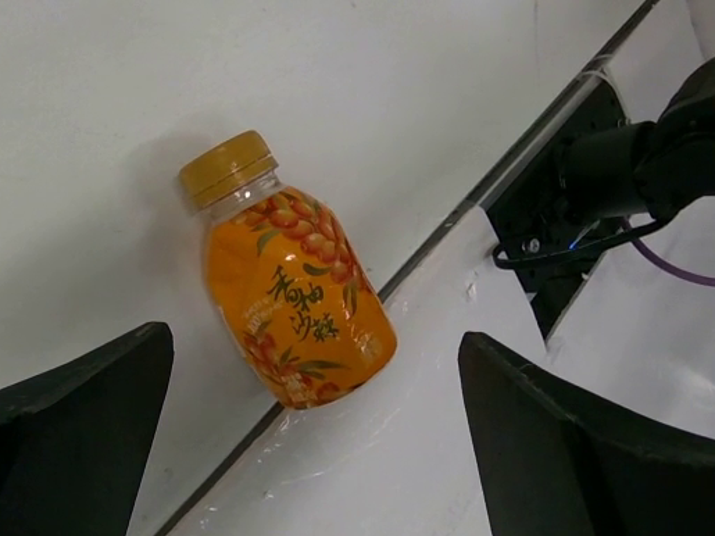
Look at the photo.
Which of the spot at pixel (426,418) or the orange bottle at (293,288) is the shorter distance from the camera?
orange bottle at (293,288)
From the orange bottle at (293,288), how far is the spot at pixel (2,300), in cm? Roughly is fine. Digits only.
11
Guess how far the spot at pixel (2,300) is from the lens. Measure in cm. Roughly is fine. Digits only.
20
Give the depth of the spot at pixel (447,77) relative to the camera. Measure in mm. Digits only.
359
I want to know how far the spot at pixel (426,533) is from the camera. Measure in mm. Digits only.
327
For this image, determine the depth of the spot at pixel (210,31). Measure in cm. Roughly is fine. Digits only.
26
